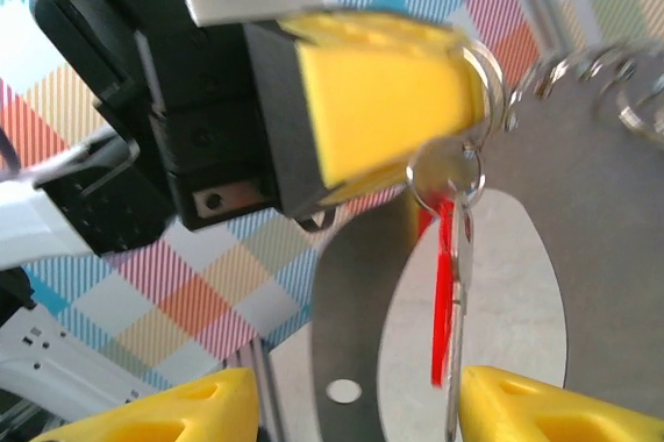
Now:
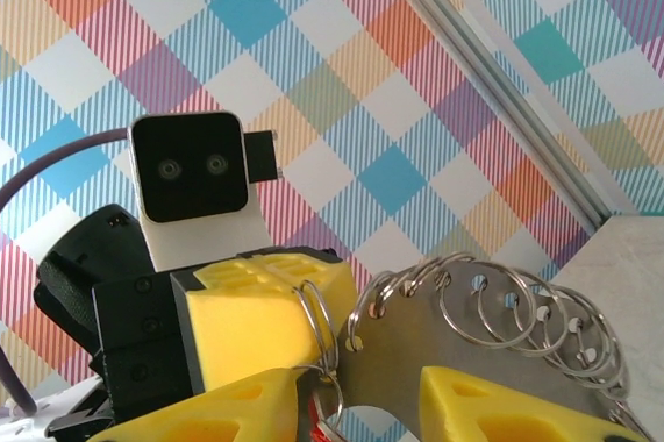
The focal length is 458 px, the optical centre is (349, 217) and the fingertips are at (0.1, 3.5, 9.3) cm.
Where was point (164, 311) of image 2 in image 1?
[223, 69]
